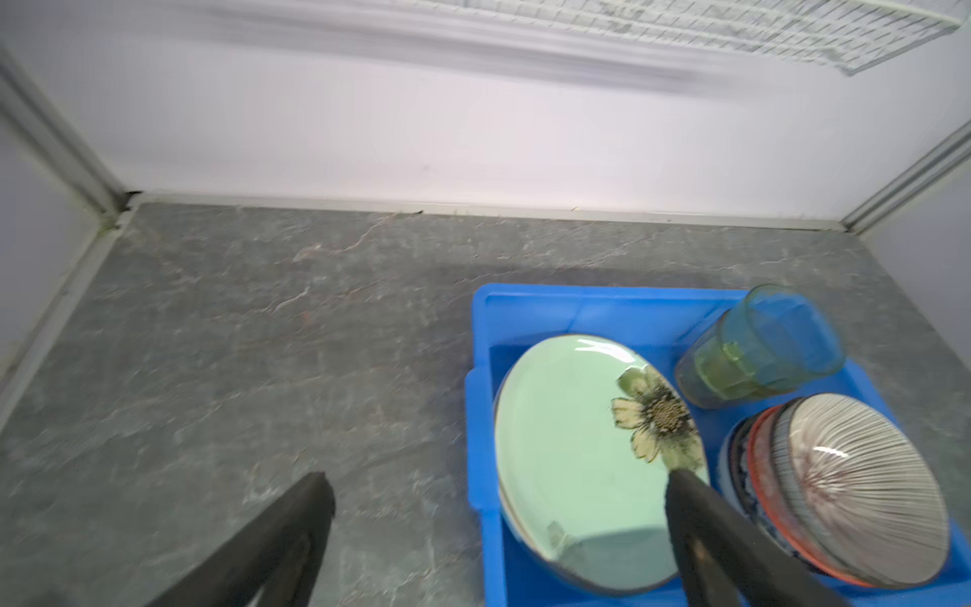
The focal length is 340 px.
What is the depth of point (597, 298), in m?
0.33
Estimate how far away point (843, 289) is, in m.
0.53
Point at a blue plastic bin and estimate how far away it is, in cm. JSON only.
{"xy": [652, 319], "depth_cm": 36.5}
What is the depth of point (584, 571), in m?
0.25
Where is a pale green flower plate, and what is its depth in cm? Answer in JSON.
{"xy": [594, 424], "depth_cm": 32.6}
